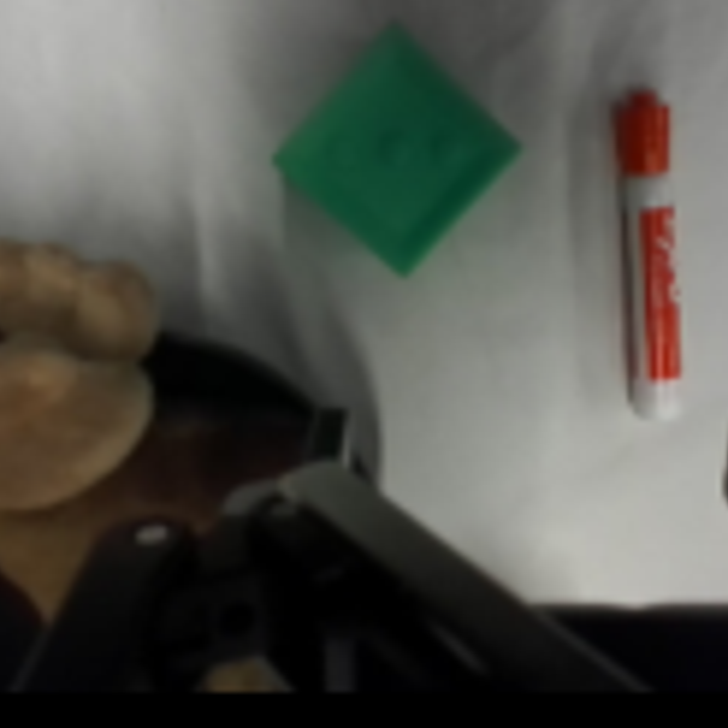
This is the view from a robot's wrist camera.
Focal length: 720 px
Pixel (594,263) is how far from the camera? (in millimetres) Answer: 279 mm
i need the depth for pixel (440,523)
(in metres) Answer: 0.306 m
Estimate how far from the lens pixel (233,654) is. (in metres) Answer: 0.105 m
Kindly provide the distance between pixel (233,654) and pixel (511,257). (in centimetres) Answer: 20.6 cm
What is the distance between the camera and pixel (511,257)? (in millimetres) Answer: 278 mm
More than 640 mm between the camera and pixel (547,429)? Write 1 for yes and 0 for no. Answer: 0
